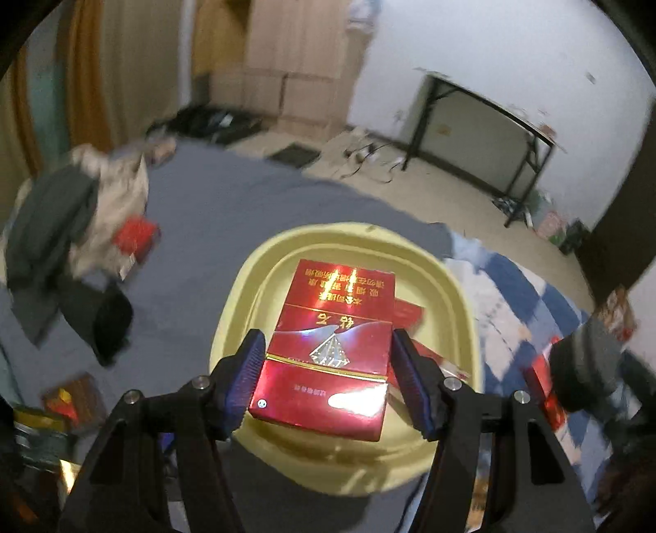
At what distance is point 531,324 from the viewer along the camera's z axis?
0.283 metres

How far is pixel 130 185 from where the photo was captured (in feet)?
0.931

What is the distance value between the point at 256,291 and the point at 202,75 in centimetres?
222.1

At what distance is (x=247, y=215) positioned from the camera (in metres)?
0.322

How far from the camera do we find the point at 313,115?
1.481 m

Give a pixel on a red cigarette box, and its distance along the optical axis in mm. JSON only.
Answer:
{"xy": [332, 345], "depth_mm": 108}

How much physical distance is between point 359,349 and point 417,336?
0.175 metres

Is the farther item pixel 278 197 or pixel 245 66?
pixel 245 66

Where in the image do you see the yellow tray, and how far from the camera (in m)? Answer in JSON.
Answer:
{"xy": [455, 295], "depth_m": 0.265}

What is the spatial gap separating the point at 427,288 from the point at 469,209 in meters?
1.462

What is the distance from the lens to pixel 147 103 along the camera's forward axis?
1.175 m

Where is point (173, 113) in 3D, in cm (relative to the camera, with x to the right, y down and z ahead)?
(-119.9, -122.6, 143.1)

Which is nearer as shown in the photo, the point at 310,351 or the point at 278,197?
the point at 310,351

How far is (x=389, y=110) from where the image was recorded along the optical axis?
1625 mm

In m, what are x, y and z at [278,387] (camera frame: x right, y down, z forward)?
(-0.020, 0.048, 0.095)

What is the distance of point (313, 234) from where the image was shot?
27.8 cm

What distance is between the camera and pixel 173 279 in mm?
251

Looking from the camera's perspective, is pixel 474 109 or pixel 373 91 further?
pixel 373 91

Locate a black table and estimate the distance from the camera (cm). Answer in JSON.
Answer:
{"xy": [489, 104], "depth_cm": 100.0}

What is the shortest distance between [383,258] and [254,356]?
22.3 centimetres
